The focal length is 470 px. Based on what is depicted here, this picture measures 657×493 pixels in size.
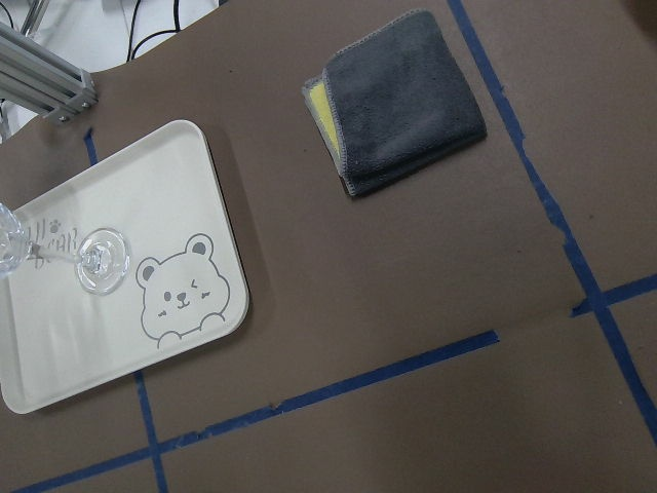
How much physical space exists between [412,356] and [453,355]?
31 millimetres

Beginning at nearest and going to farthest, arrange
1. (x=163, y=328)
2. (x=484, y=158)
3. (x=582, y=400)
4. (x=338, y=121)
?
(x=582, y=400), (x=484, y=158), (x=338, y=121), (x=163, y=328)

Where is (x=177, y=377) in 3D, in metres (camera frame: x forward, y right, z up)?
(0.441, -0.142, -0.123)

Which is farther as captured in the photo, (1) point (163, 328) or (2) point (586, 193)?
(1) point (163, 328)

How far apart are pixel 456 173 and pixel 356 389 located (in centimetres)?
19.1

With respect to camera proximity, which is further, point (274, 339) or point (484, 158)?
point (274, 339)

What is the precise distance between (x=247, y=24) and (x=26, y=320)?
396mm

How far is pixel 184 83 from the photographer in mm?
496

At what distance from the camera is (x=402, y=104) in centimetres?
39.3

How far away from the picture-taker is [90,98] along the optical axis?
523mm

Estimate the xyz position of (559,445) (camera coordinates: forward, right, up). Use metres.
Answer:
(0.326, 0.158, -0.138)

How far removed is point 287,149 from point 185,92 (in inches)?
5.58

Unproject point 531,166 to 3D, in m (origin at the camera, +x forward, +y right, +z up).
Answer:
(0.362, 0.154, 0.060)

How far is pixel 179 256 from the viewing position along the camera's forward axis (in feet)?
1.510

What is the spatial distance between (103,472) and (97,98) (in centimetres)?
39.4

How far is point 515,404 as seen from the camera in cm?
34.0

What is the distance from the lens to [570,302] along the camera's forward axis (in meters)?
0.338

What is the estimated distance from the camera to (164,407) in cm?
44.0

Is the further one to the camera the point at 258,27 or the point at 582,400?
the point at 258,27

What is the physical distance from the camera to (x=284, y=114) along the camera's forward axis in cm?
44.7

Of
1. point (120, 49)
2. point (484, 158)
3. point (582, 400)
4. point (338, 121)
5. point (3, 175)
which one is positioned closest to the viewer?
point (582, 400)

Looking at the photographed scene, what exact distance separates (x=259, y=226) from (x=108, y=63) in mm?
395

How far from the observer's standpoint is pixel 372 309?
38.7 cm
